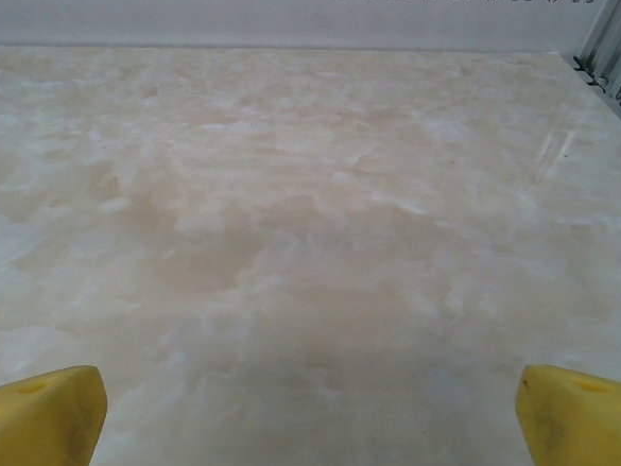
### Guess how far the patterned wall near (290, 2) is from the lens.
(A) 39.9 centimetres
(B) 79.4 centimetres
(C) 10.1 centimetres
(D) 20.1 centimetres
A

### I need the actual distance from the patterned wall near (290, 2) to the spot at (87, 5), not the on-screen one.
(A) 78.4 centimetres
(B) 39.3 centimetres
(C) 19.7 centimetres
C

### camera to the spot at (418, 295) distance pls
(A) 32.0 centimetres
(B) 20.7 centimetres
B

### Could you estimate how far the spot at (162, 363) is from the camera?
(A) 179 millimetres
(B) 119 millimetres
A

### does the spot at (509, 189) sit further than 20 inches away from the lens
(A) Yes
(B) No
B

